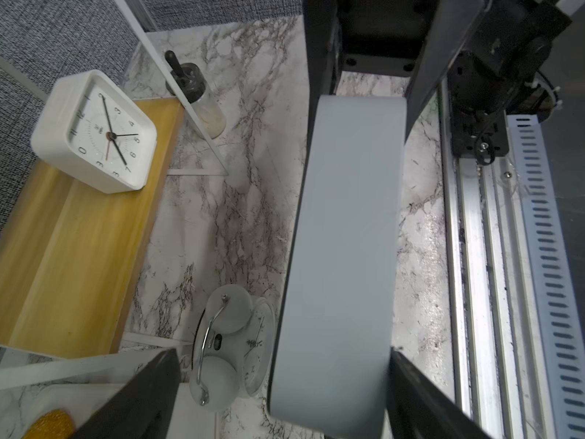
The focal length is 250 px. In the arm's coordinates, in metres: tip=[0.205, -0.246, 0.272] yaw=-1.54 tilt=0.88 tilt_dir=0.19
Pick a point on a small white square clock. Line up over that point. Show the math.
Small white square clock: pixel (94, 136)
Spot straight below the gripper: (274, 362)
Gap right in the picture ≈ -0.171 m
Gap up in the picture ≈ 0.162 m
Picture right, in the arm's axes = (cos(yaw), sin(yaw)) = (cos(-1.54), sin(-1.54)) = (0.031, -1.000)
Picture up, in the arm's axes = (-sin(yaw), cos(yaw)) = (1.000, 0.031)
Move = gap right × picture right + gap up × picture up = -0.171 × (0.031, -1.000) + 0.162 × (1.000, 0.031) = (0.157, 0.176) m
Goal = tip + move = (0.205, -0.246) + (0.157, 0.176) = (0.362, -0.070) m
Length of the move = √(0.157² + 0.176²) = 0.236 m
Lined up already (within 0.02 m)? 0.236 ≥ 0.02, so no
